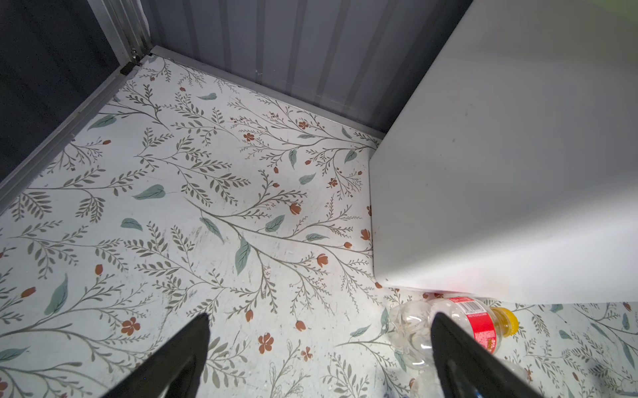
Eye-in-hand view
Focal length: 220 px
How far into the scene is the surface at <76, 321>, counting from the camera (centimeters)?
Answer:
20.4
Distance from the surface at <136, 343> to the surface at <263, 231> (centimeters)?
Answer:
15.3
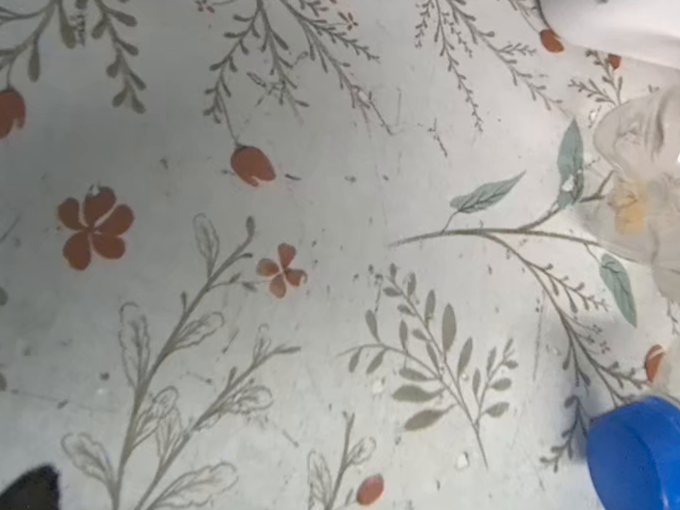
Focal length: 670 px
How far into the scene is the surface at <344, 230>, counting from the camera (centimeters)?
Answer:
18.4
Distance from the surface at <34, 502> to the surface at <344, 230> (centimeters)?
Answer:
10.1
